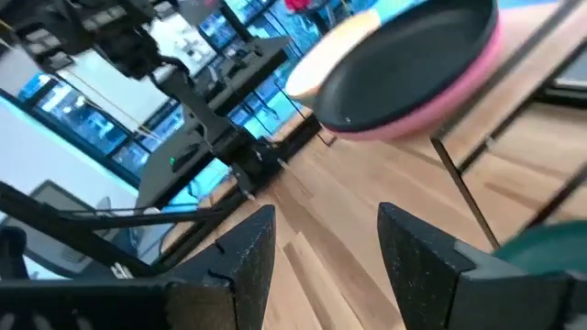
**Question:** Are my finger tips less than 0.13 metres off from the black plate located at (x=413, y=55)?
**Answer:** no

**Question:** left or right of the gripper, the magenta plate located at (x=478, y=78)?
**Answer:** right

**Question:** From the fingertips, how far forward (along the gripper axis) is the magenta plate located at (x=478, y=78)?
**Answer:** 0.138 metres

